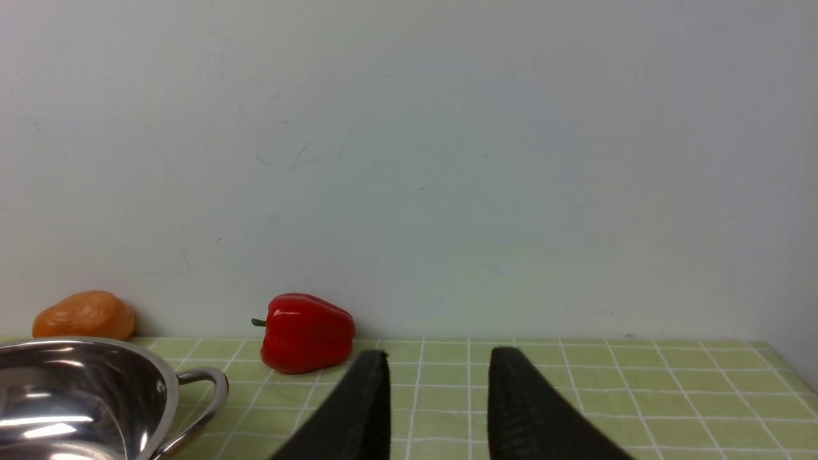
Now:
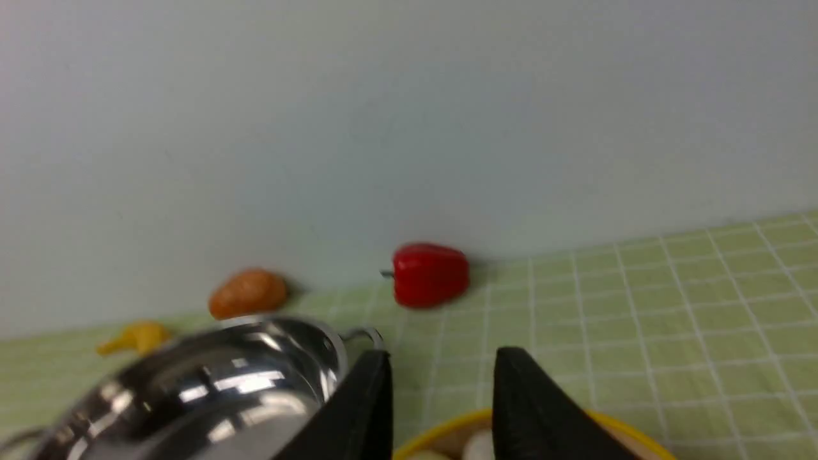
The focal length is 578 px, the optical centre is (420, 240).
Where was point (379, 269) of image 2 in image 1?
[252, 318]
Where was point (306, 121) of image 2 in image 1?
[207, 134]
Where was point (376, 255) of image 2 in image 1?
[252, 305]
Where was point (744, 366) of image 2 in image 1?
out of view
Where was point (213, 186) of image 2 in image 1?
[78, 185]
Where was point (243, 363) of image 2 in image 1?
[43, 394]
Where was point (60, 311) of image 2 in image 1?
out of view
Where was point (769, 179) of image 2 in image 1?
[674, 300]
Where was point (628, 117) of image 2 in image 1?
[548, 206]
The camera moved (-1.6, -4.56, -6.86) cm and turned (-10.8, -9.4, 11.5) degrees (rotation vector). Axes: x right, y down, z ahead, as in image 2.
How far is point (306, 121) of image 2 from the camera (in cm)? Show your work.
Same point in image 1: (207, 134)
Lens distortion: small
Without the rotation = (207, 134) rotated by (10.8, 9.4, -11.5) degrees = (275, 61)
Parallax in y = 61 - 121 = -60 px
Pixels from centre = 61 - 240 = -179 px
Depth = (focal length * move down - pixels from centre * move ahead) / parallax = (578 * (-4.56) - (-179) * (-6.86)) / (-60) = (-2635.68 - 1227.94) / (-60) = -3863.62 / (-60) = 64.4 cm
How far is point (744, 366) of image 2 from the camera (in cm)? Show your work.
Same point in image 1: out of view, so can't triangulate
Depth ≈ 47.3 cm
